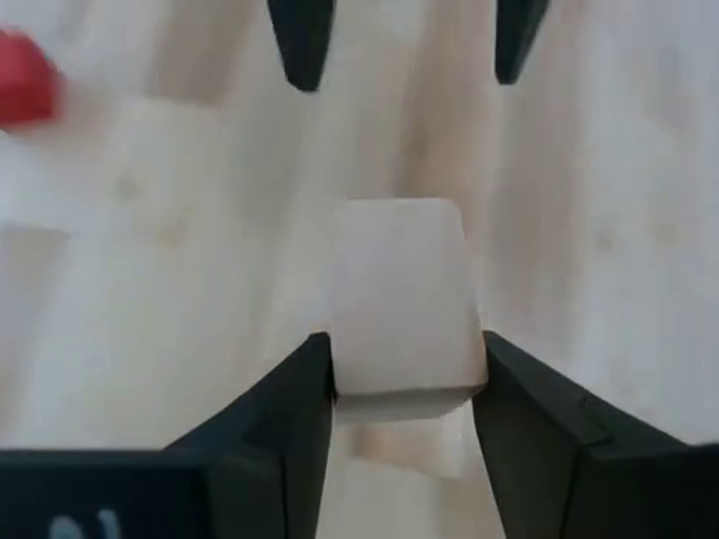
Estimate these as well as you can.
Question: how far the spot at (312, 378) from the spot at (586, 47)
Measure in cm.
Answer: 23.5 cm

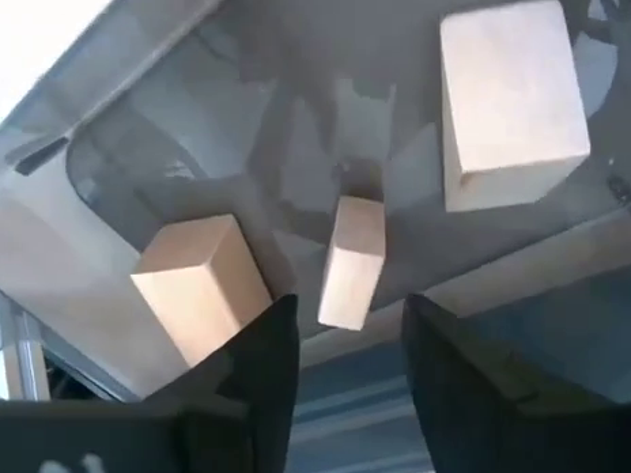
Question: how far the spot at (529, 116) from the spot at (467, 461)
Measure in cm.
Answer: 7.2 cm

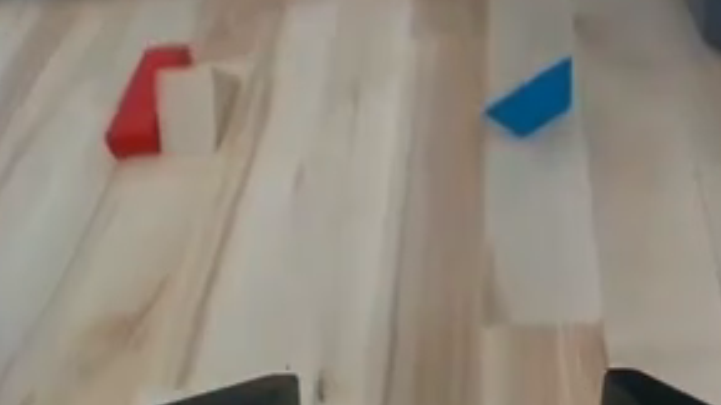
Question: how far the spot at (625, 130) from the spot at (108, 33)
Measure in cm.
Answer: 31.5 cm

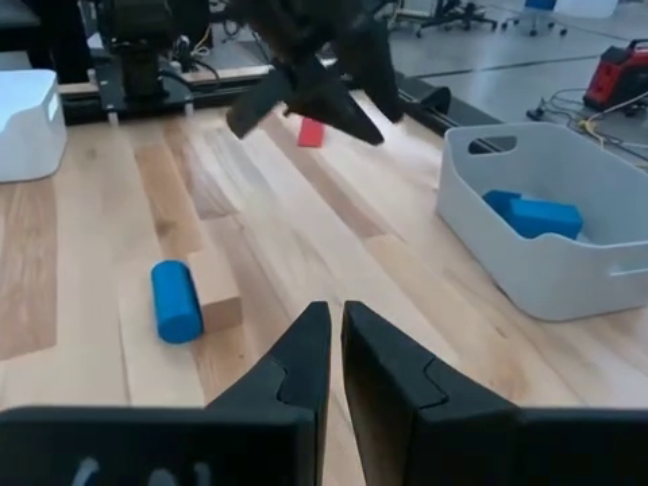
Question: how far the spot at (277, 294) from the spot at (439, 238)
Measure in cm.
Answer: 17.5 cm

